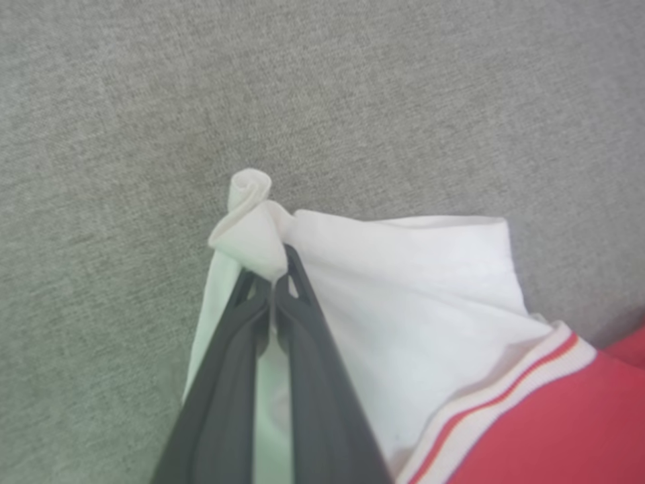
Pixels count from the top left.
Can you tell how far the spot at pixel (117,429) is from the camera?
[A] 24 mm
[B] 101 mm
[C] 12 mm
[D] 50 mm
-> [B] 101 mm
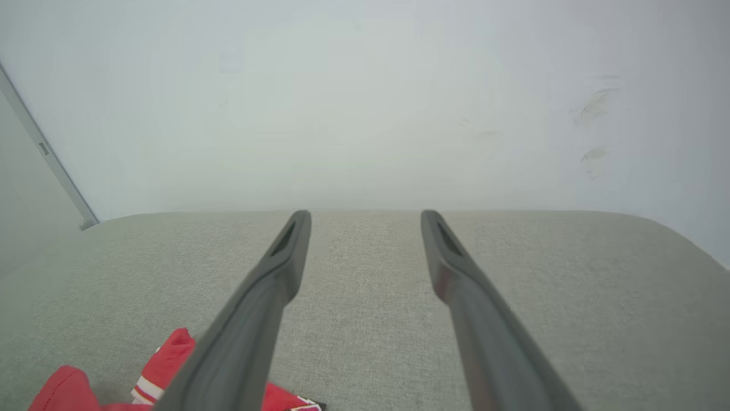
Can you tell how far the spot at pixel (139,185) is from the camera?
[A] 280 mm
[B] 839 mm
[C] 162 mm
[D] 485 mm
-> [B] 839 mm
